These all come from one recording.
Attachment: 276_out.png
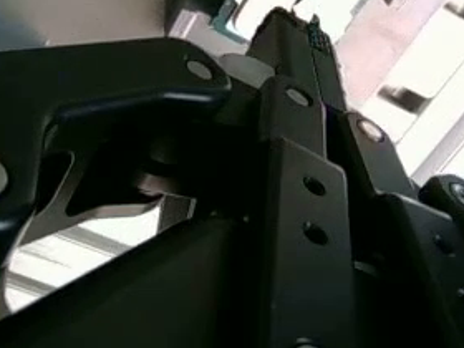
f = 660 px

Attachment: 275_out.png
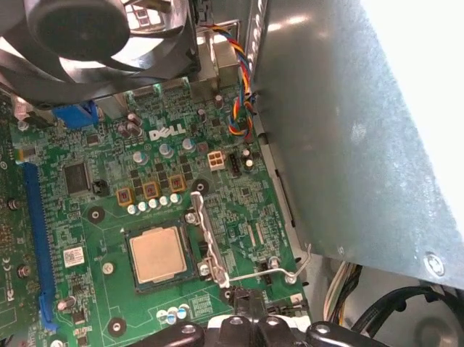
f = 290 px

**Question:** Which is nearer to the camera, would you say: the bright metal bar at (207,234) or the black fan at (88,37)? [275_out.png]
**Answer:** Pretty sure it's the black fan.

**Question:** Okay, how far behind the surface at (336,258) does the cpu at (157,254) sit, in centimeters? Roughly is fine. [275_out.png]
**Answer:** It's 5 cm farther away.

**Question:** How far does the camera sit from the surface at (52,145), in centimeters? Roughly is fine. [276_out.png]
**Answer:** Depth: 9 cm.

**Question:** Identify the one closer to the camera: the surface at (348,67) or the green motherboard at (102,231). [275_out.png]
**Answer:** That would be the surface at (348,67).

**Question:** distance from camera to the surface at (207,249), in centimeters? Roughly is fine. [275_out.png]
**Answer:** Around 19 cm.

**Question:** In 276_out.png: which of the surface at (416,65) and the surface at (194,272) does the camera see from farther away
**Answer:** the surface at (416,65)

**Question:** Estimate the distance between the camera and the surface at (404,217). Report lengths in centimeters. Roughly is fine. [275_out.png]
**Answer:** Estimated at 8 cm.

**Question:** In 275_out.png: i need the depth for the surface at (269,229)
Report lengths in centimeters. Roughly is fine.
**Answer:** Around 20 cm.

